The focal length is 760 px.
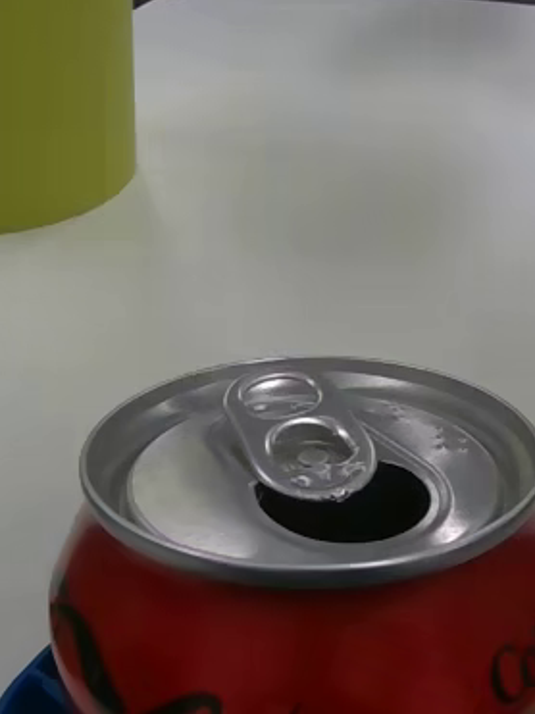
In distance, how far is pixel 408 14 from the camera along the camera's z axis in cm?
77.0

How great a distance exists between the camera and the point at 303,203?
16.95 inches

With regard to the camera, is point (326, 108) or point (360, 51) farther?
point (360, 51)

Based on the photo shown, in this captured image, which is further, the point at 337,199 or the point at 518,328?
the point at 337,199

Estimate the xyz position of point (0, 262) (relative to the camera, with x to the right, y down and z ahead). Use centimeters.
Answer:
(-12.9, -4.6, 37.8)

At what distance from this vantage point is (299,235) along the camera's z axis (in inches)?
15.73

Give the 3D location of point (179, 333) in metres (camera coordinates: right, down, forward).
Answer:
(-0.037, -0.010, 0.329)

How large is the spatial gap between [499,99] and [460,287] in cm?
28.2

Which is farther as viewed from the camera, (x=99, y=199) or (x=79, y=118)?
(x=99, y=199)

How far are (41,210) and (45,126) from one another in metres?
0.044

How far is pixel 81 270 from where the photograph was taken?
0.372 meters

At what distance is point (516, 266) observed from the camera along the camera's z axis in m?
0.377

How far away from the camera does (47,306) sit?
34.7 centimetres

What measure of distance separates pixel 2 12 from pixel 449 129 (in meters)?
0.303

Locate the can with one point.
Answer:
(314, 649)

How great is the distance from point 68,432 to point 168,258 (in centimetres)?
12.7

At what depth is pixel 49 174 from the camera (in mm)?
393

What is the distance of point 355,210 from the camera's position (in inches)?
16.71
